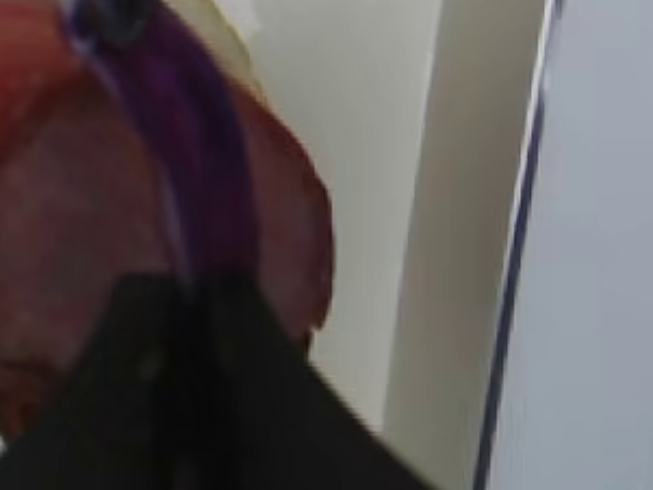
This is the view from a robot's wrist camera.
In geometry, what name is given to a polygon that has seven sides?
A heptagon
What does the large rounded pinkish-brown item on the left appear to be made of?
Meat or imitation meat
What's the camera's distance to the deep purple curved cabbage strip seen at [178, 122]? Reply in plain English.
The deep purple curved cabbage strip seen at [178, 122] is at a depth of 12.2 cm.
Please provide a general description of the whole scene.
Dark gripper fingers at the bottom of the view reach towards a curved purple strip. Behind it, on the left, lie a rounded pinkish-brown item and a red item. The right side is occupied by plain pale areas divided by a dark slanting line.
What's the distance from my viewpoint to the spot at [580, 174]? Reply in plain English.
The spot at [580, 174] lies at roughly 22.5 cm from the camera.
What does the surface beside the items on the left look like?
It is a plain, smooth, off-white surface.
